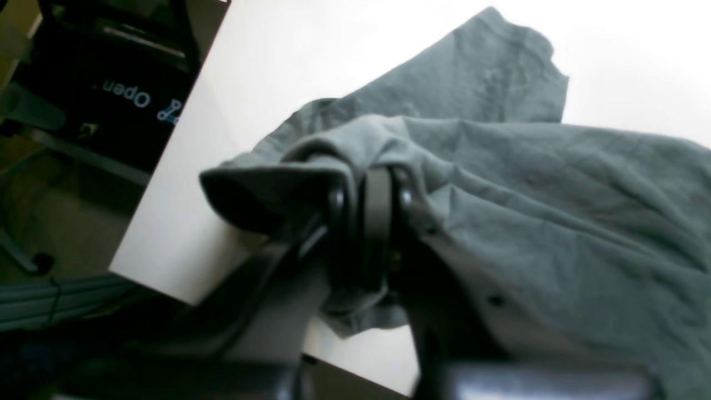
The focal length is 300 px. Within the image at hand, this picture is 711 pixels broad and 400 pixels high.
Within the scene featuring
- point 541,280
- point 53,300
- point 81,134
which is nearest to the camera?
point 541,280

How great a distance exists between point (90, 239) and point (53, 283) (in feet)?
2.319

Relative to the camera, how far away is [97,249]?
3.424 feet

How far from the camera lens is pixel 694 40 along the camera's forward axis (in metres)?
0.271

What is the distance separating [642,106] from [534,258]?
181 millimetres

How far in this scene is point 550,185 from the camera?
0.232 meters

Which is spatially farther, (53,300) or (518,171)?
(53,300)

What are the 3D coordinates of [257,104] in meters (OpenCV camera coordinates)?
(-0.098, -0.092, 0.283)

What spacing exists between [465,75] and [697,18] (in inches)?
9.38

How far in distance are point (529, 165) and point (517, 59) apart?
9.6 cm

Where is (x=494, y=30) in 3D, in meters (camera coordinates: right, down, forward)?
(0.115, -0.149, 0.260)

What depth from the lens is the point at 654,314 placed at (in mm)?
213

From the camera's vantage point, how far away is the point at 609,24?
0.276 metres

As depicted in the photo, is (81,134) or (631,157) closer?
(631,157)

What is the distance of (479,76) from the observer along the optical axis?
252mm

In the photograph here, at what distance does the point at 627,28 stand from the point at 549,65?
0.313 ft

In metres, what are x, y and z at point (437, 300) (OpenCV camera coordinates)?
(0.019, 0.024, 0.075)

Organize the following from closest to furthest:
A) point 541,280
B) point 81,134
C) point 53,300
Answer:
point 541,280
point 53,300
point 81,134

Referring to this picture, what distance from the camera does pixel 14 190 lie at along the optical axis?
110.4 cm

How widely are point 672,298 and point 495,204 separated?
14.1 cm

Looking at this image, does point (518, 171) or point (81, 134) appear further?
point (81, 134)

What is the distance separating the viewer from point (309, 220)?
9.0cm

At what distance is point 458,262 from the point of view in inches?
2.83
